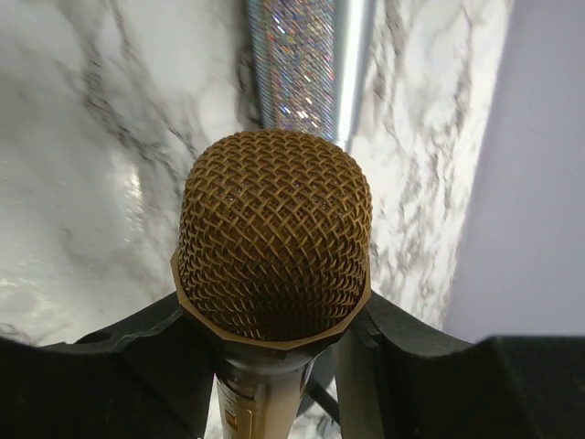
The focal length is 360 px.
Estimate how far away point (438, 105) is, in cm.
35.5
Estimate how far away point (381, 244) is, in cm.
41.1
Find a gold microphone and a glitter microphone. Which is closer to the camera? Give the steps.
Gold microphone: at (271, 261), depth ≈ 7.4 cm
Glitter microphone: at (309, 43), depth ≈ 16.0 cm
Comparison: 7.4 < 16.0
Closer to the camera: gold microphone
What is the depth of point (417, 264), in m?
0.536
